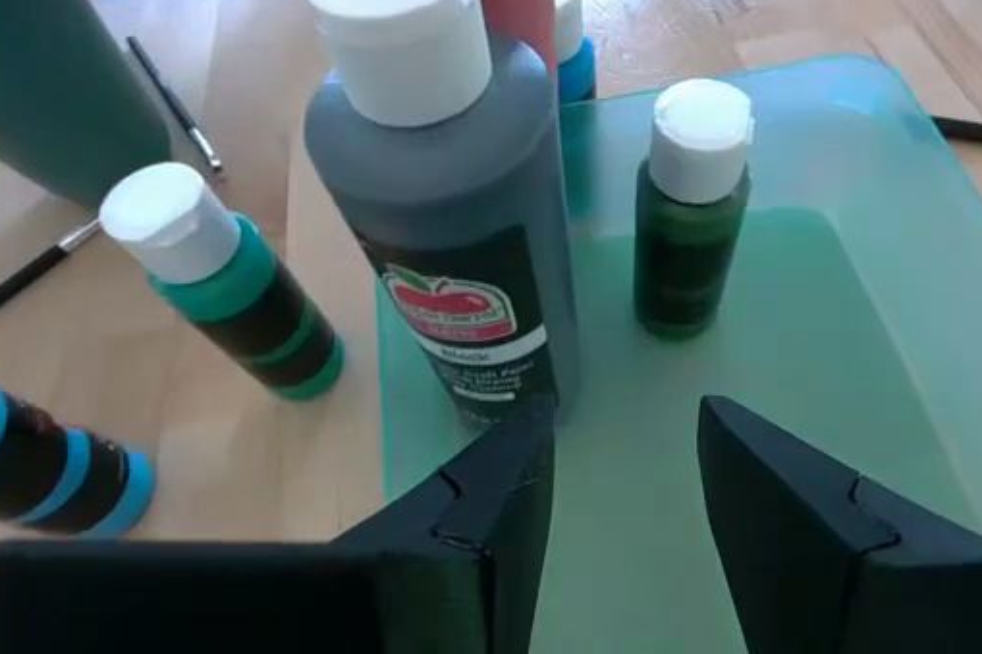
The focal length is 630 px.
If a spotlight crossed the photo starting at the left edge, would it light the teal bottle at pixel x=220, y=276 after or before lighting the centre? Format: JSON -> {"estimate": "before"}
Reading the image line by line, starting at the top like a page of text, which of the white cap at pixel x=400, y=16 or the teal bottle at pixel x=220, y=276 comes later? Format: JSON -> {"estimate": "the teal bottle"}
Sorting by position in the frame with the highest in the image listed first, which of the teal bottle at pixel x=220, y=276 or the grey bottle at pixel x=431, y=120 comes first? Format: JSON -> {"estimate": "the grey bottle"}
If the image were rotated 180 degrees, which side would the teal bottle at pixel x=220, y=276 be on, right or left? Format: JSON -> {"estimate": "right"}
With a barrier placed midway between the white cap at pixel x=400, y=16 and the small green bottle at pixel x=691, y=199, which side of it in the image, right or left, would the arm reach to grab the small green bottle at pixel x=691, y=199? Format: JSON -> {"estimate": "right"}
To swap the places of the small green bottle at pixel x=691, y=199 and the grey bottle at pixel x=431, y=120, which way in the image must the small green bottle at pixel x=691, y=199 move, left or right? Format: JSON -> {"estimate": "left"}
